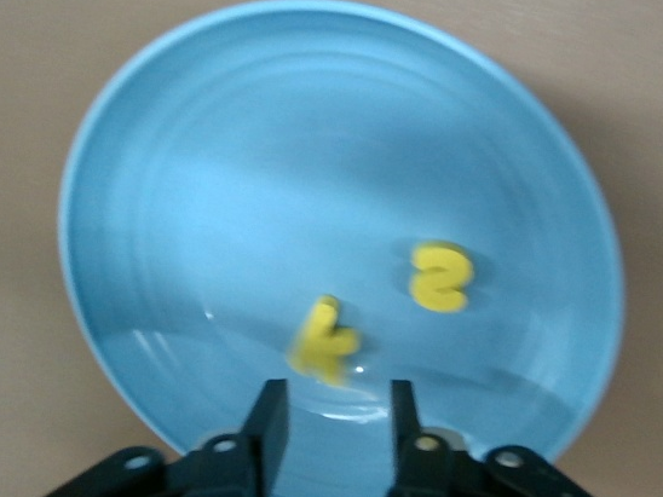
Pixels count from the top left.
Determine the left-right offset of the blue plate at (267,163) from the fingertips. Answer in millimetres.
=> left by 24 mm
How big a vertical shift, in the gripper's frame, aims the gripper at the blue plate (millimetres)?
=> up by 85 mm
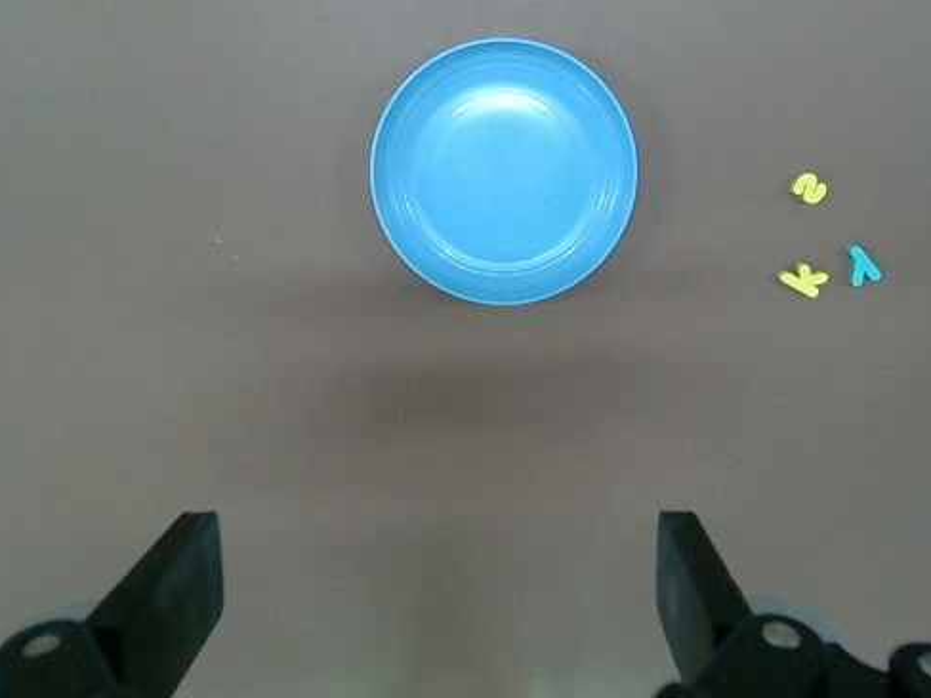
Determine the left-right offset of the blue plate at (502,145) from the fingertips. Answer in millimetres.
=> right by 20 mm
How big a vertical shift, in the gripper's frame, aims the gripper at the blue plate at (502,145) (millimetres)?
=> up by 105 mm
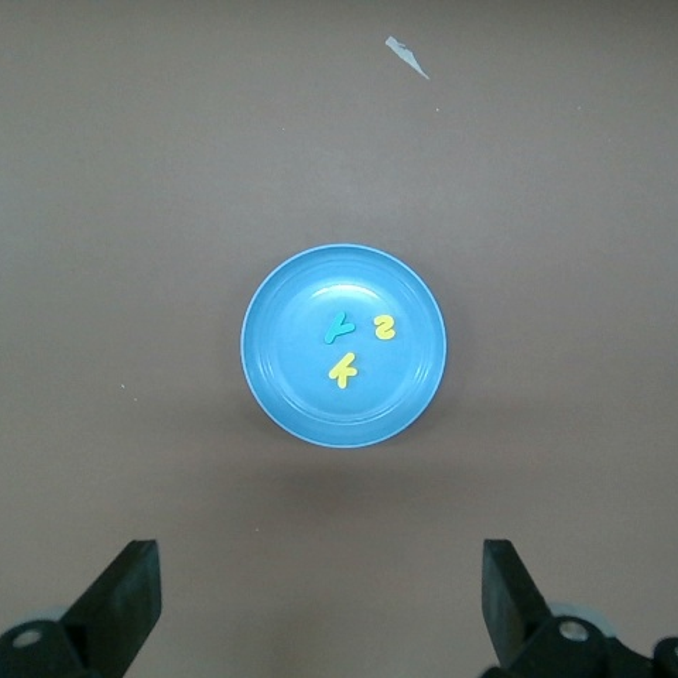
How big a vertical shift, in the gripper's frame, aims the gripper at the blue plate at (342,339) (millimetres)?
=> up by 34 mm
